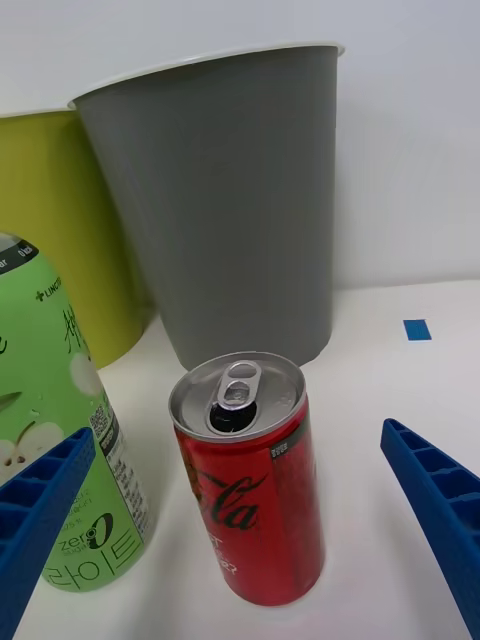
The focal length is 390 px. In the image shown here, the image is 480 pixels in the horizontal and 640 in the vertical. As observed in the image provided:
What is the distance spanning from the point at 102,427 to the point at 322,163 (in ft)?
0.73

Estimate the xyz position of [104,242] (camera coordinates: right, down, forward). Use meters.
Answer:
(-0.125, -0.073, 0.364)

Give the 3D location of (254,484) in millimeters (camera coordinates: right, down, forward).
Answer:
(5, 56, 135)

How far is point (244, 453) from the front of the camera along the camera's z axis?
0.13 metres

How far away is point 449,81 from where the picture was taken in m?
0.35

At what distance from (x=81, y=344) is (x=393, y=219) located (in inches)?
14.15

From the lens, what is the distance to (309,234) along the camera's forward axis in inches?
11.39

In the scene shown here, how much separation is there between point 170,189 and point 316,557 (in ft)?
0.73

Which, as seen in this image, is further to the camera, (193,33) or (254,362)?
(193,33)

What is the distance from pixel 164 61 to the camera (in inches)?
15.05

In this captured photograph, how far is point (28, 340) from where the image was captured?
0.14m

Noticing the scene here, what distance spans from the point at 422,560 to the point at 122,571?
14.6 cm

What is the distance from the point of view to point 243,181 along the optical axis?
0.820ft

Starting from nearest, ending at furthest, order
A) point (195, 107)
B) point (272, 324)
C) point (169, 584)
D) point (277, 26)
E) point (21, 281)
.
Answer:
point (21, 281) < point (169, 584) < point (195, 107) < point (272, 324) < point (277, 26)

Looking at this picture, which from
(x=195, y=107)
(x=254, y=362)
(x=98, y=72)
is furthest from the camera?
(x=98, y=72)

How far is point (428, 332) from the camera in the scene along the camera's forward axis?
34.9 cm

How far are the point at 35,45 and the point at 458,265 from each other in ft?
1.63

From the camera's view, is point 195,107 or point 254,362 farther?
point 195,107

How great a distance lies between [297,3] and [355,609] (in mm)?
443

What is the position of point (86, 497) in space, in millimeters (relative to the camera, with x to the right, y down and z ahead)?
(-67, 78, 172)

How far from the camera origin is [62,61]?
0.40 meters

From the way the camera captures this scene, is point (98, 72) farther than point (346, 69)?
Yes

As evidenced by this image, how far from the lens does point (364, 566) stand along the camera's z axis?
0.18 m
